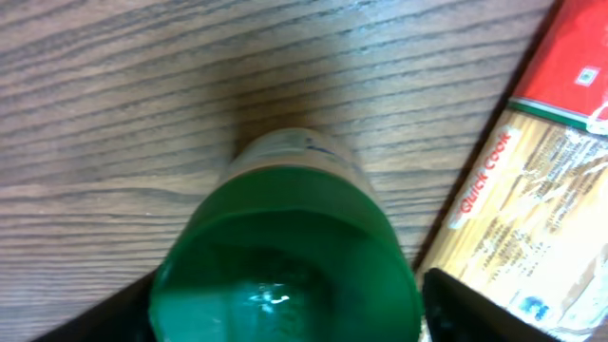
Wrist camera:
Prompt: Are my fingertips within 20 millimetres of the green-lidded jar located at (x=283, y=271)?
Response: no

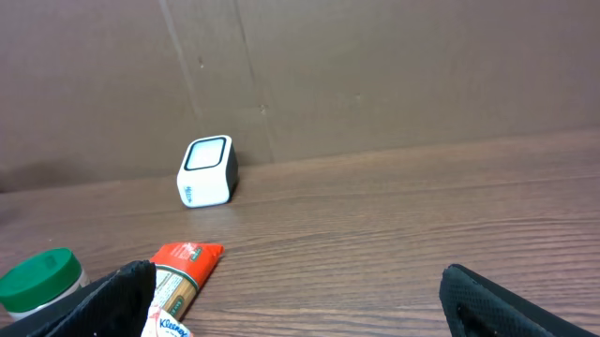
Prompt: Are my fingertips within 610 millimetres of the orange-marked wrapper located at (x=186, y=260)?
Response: yes

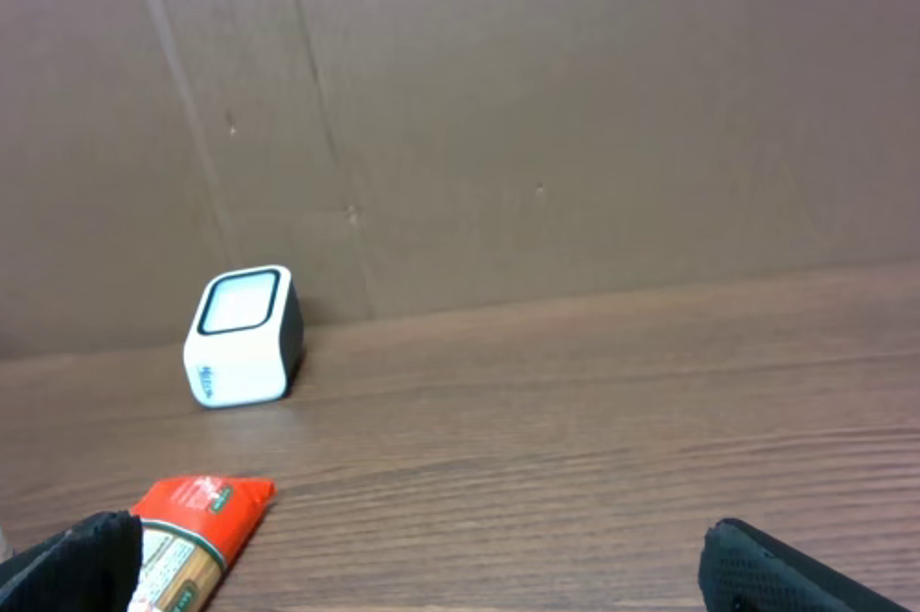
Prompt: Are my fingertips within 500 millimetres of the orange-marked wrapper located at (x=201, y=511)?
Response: yes

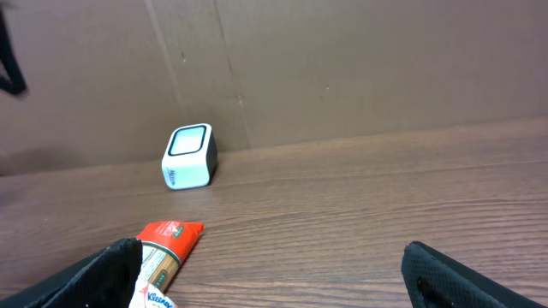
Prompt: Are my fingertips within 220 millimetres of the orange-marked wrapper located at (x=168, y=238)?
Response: no

